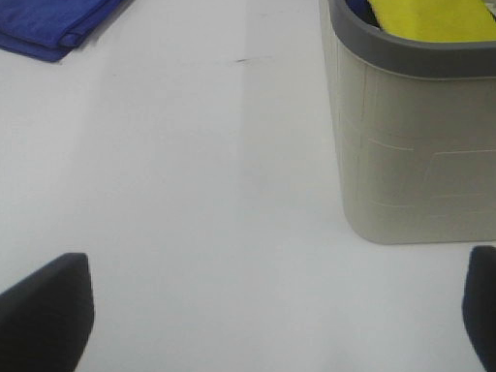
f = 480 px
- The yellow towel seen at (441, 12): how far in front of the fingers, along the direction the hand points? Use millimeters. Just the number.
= 378
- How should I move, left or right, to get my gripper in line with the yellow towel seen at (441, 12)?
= right
